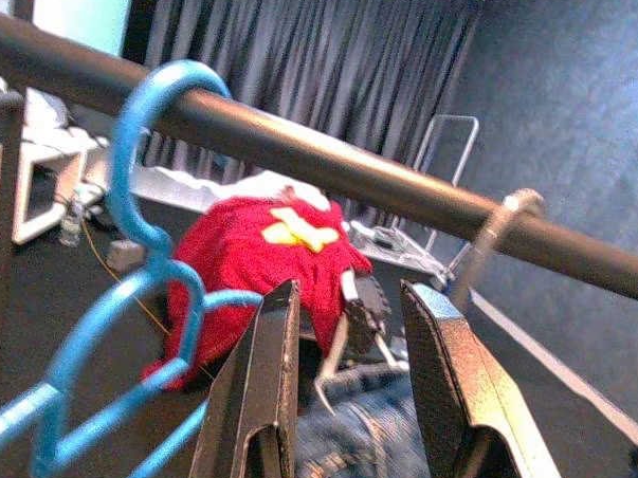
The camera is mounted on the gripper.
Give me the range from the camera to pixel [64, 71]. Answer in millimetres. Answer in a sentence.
Pixel [64, 71] has a depth from the camera of 125 mm.
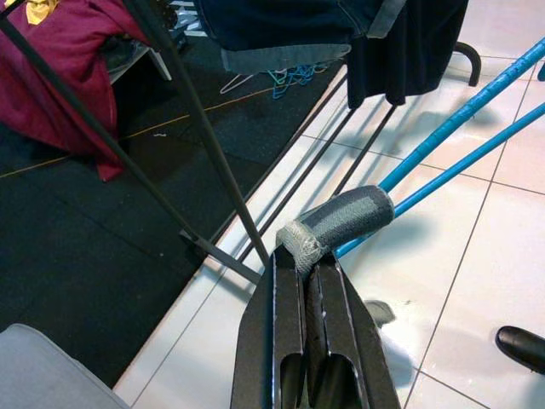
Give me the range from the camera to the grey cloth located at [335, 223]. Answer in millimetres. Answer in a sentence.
The grey cloth located at [335, 223] has a depth from the camera of 86 mm.
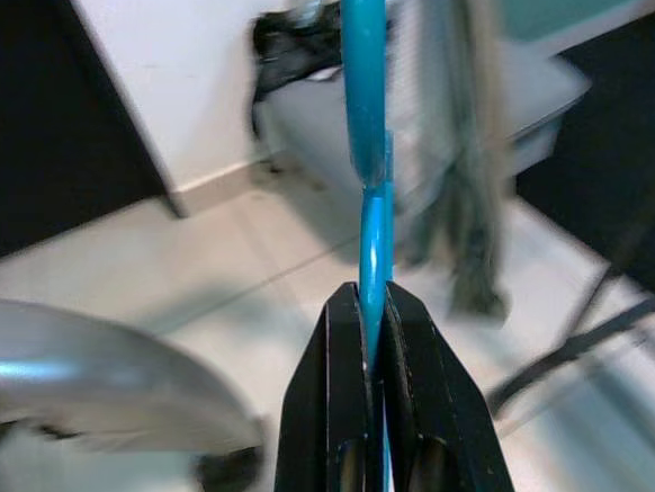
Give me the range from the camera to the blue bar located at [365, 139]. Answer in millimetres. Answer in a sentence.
The blue bar located at [365, 139] has a depth from the camera of 84 mm.
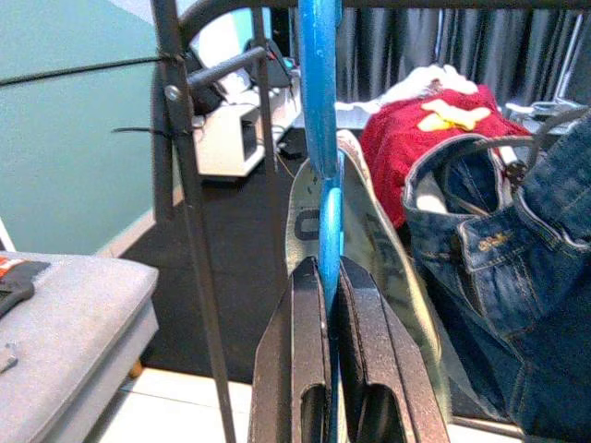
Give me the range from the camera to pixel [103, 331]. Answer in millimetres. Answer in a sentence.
Pixel [103, 331] has a depth from the camera of 749 mm.
